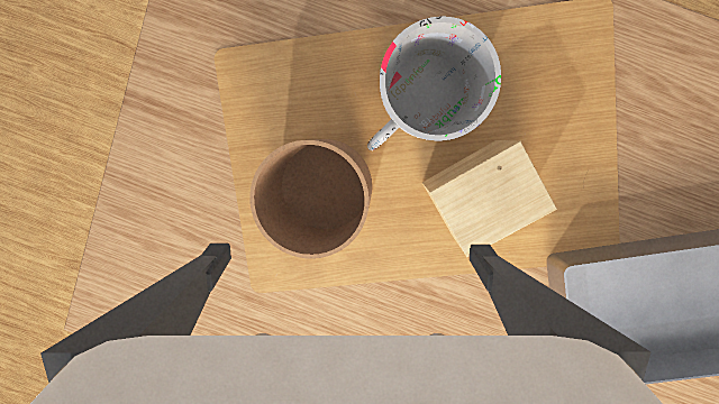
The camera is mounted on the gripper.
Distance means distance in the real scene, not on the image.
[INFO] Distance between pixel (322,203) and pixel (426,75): 0.172 metres
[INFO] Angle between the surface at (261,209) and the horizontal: 89°
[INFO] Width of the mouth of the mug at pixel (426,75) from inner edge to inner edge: 0.085 metres
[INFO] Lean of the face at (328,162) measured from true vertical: 90°
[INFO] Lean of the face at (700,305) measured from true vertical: 90°
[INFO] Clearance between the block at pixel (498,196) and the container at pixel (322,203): 0.053 metres
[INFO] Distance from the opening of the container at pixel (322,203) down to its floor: 0.101 metres
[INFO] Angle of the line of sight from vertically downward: 9°
